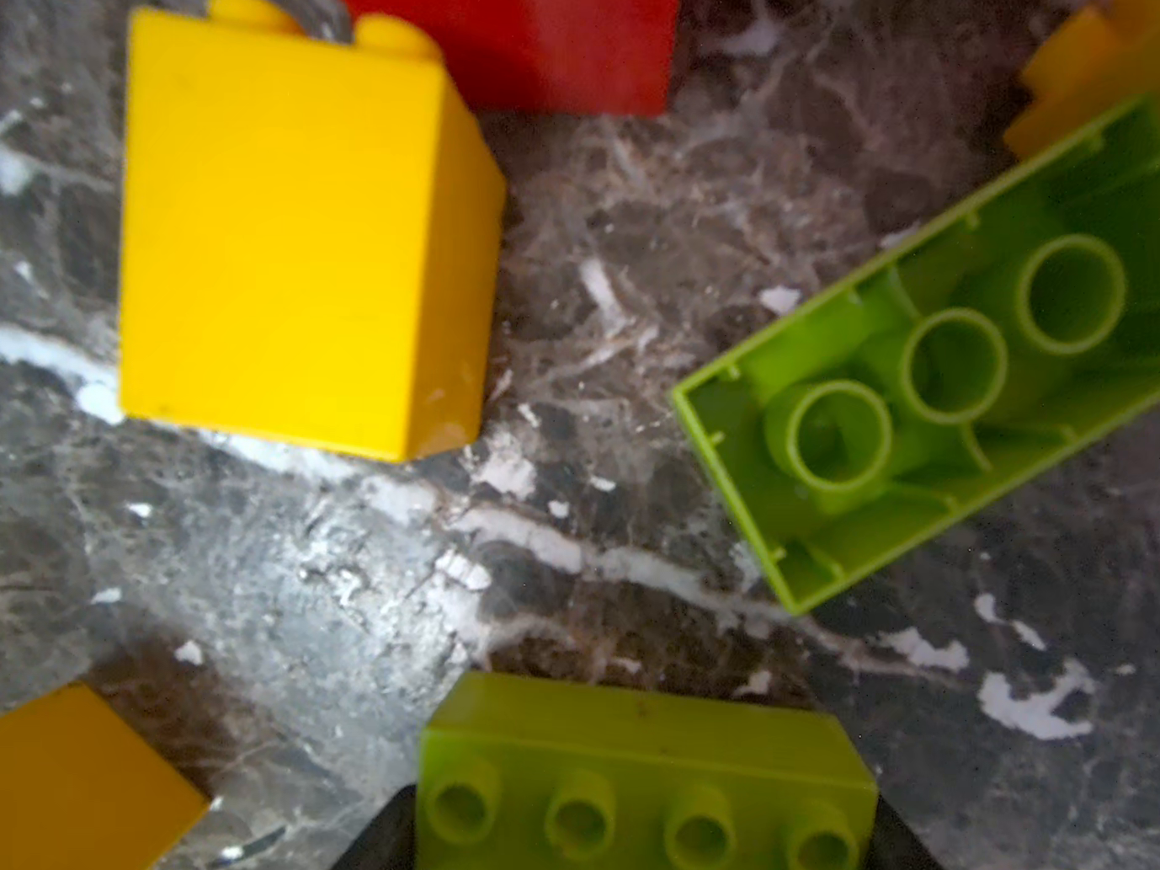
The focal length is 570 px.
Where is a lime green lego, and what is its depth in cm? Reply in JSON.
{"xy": [635, 830], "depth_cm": 7.6}
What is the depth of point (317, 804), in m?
0.10
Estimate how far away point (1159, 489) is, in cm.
9.4
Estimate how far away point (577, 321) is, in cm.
9.1
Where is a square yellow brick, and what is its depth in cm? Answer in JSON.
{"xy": [316, 184], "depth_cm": 5.8}
